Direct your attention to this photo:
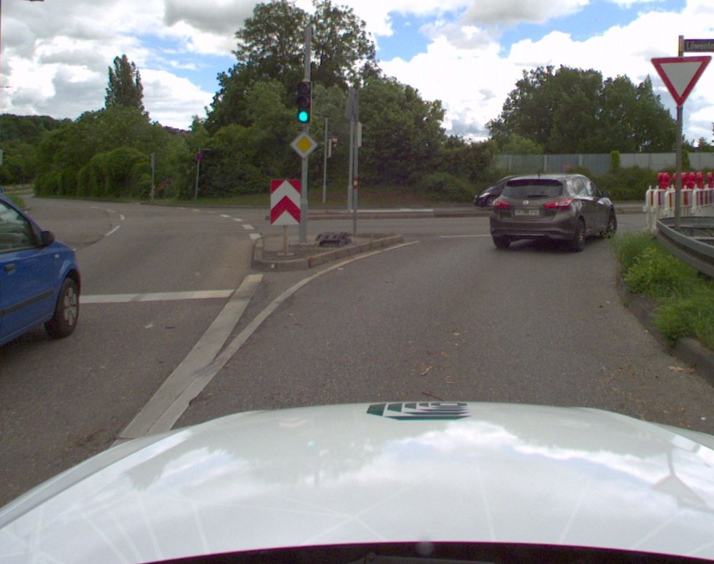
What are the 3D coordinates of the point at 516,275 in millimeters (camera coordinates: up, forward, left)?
(100, 9174, -2414)

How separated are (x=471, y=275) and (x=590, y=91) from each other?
50.1 metres

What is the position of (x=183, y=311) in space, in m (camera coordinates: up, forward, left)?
(-0.29, 7.31, 1.92)

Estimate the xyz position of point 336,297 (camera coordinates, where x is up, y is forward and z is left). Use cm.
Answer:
(-16, 792, 22)

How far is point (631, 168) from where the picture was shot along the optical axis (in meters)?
31.8

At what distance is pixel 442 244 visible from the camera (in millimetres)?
13190

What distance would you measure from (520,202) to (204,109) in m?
38.2

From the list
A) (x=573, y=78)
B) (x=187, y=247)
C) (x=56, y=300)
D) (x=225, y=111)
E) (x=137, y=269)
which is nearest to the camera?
(x=56, y=300)

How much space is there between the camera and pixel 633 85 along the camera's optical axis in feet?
174

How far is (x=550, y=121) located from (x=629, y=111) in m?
7.19

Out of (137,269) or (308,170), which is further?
(308,170)

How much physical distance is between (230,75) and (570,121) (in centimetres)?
2833

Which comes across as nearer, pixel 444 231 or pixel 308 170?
pixel 444 231

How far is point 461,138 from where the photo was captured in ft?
110

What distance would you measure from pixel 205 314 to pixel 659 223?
7752 mm

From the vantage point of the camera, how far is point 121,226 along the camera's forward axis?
1961 cm

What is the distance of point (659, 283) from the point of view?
6.70 metres

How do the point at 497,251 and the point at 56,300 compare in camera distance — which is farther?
the point at 497,251

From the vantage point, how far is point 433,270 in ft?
32.3

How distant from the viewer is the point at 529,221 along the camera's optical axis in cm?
1126

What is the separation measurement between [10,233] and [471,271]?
20.8 ft

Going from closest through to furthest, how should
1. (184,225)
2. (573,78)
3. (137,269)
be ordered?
(137,269) → (184,225) → (573,78)

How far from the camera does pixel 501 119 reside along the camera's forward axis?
7014 centimetres
